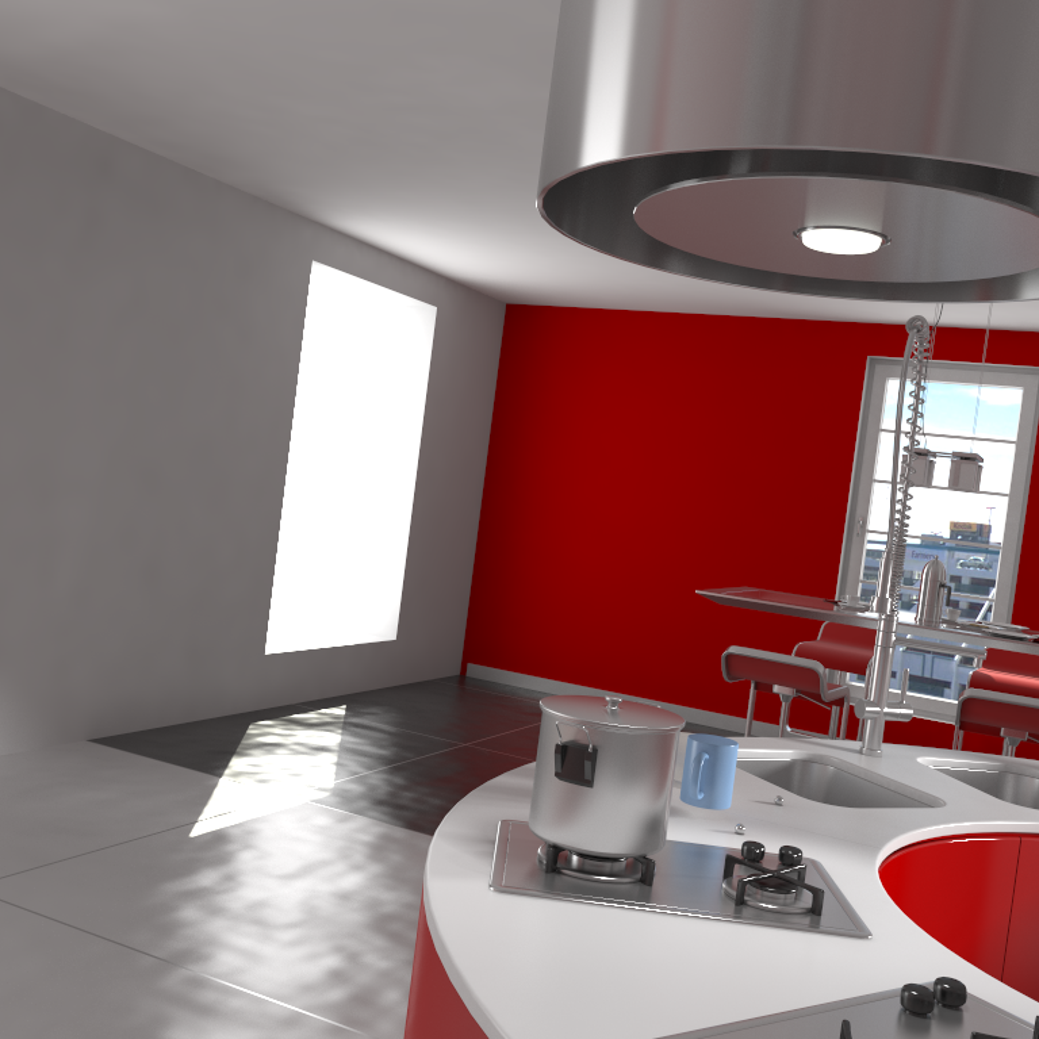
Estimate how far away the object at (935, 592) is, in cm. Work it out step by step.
Opposite edges: (939, 558), (929, 627)
Actual size ≈ 29.8 cm
Size in pixels = √((939 - 929)² + (627 - 558)²) = 70 px
Focal length ≈ 1200 px
Depth = focal length × actual size / size in pixels = 1200 × 29.8 / 70 = 510.9 cm
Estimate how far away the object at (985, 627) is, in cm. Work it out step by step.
Opposite edges: (955, 625), (1008, 629)
Actual size ≈ 22.7 cm
Size in pixels = √((1008 - 955)² + (629 - 625)²) = 53 px
Depth = focal length × actual size / size in pixels = 1200 × 22.7 / 53 = 514.0 cm
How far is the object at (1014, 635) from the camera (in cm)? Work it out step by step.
Opposite edges: (985, 635), (1037, 635)
Actual size ≈ 20.8 cm
Size in pixels = 1037 - 985 = 52 px
Depth = focal length × actual size / size in pixels = 1200 × 20.8 / 52 = 480.0 cm
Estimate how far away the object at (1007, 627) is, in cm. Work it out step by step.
Opposite edges: (980, 627), (1031, 631)
Actual size ≈ 22.6 cm
Size in pixels = √((1031 - 980)² + (631 - 627)²) = 51 px
Depth = focal length × actual size / size in pixels = 1200 × 22.6 / 51 = 531.8 cm
